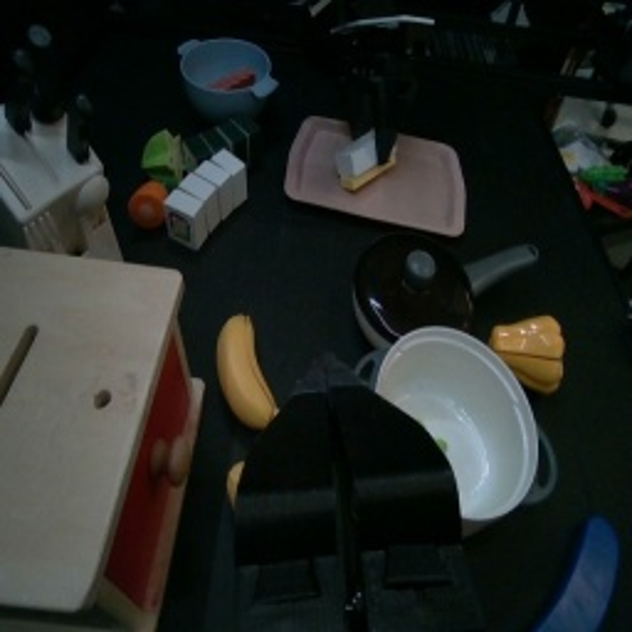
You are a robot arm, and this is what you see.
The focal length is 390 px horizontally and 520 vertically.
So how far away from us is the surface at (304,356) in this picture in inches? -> 14.0 in.
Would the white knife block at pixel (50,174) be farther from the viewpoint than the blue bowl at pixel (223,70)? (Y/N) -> N.
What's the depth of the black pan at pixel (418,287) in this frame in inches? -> 13.4 in.
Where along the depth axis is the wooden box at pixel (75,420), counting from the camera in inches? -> 7.3 in.
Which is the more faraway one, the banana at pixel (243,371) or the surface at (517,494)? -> The banana at pixel (243,371).
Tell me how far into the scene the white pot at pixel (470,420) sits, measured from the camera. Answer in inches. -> 12.5 in.
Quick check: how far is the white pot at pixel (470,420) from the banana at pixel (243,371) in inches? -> 7.4 in.
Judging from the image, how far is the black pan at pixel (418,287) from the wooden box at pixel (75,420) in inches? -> 10.4 in.
